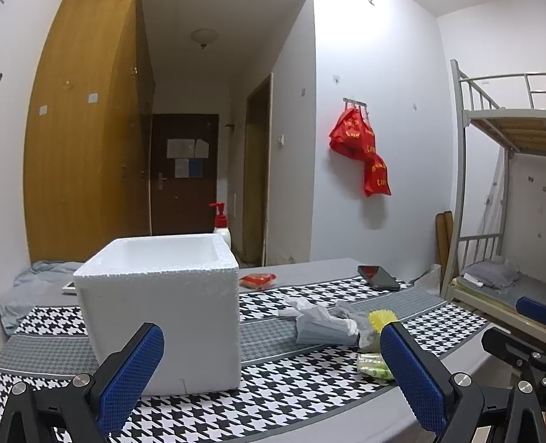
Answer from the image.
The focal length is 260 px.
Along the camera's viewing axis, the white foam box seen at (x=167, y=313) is 23.0 centimetres out.
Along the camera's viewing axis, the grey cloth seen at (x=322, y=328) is 36.3 centimetres out.
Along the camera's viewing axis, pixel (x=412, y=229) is 200.4 centimetres out.
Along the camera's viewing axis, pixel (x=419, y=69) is 181.1 centimetres out.
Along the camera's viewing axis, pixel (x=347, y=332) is 35.5 centimetres out.
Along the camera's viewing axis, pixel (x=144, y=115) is 276.7 centimetres out.
